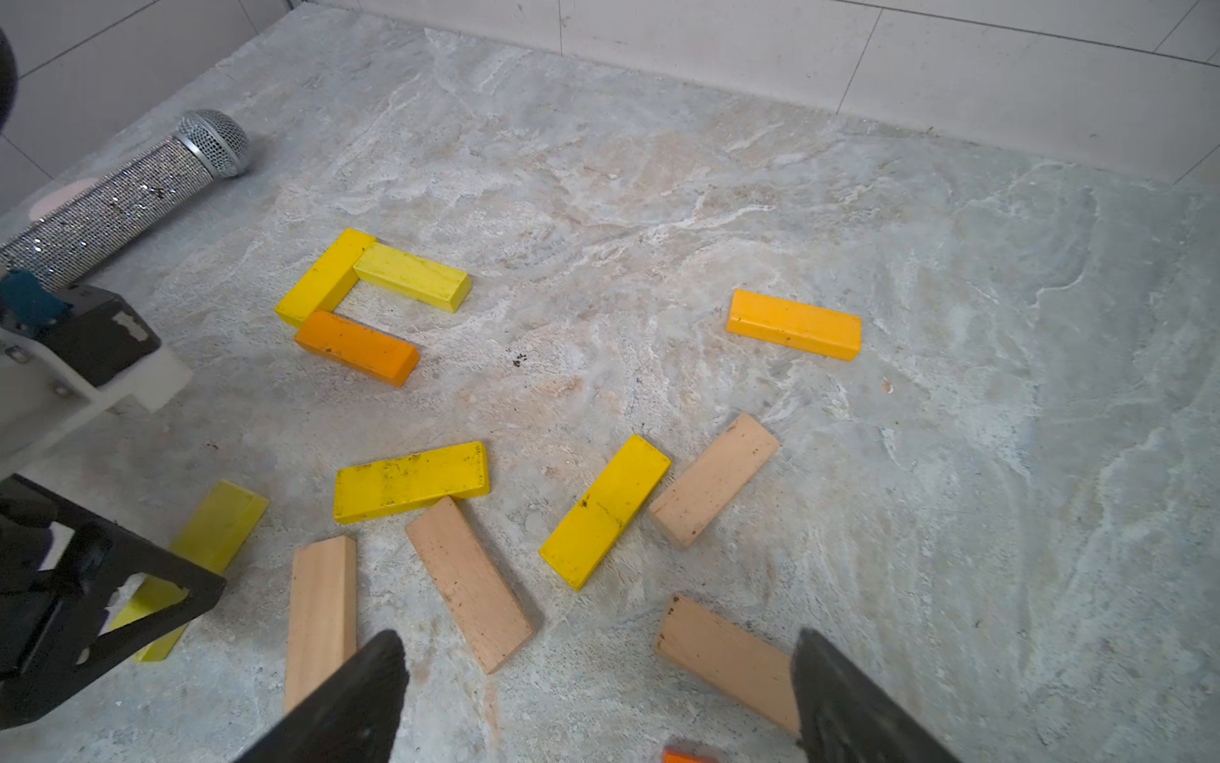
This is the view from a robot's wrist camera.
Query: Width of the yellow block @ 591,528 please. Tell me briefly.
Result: My estimate is 2.9 cm.
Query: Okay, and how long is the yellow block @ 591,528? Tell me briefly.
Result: I'd say 8.9 cm.
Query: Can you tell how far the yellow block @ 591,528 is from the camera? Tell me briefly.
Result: I'd say 24.6 cm.
